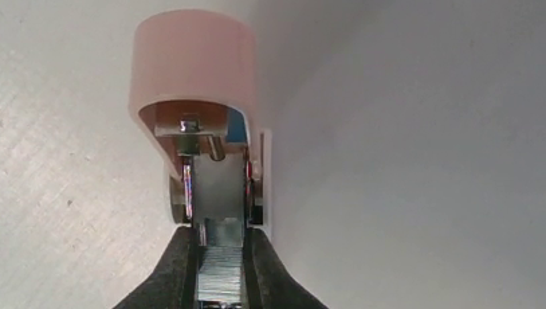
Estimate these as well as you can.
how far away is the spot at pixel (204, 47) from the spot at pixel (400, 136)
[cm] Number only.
8
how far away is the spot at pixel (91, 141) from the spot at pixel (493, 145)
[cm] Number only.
11
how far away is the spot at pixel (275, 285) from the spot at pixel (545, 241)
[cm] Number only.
10
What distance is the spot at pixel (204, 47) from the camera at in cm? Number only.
10
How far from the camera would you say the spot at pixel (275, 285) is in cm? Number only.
10
